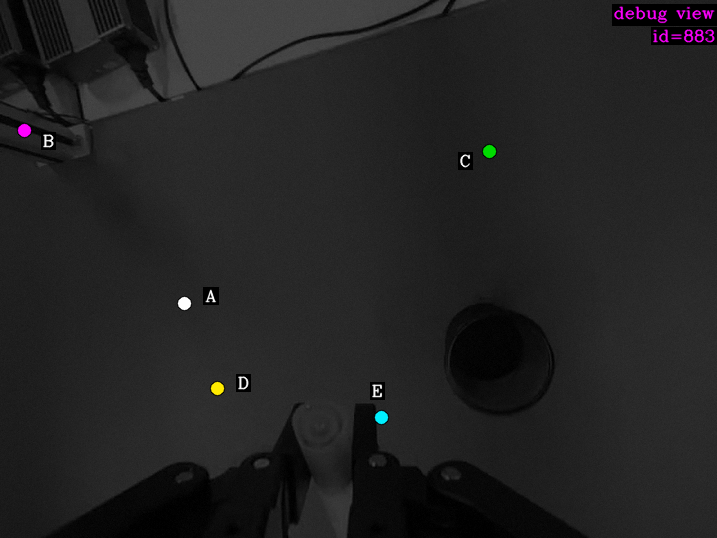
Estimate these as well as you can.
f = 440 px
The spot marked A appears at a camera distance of 522mm.
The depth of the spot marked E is 478mm.
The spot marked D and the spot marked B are 361mm apart.
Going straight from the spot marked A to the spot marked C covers 390mm.
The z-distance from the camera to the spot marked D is 515mm.
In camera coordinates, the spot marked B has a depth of 478mm.
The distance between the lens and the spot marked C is 453mm.
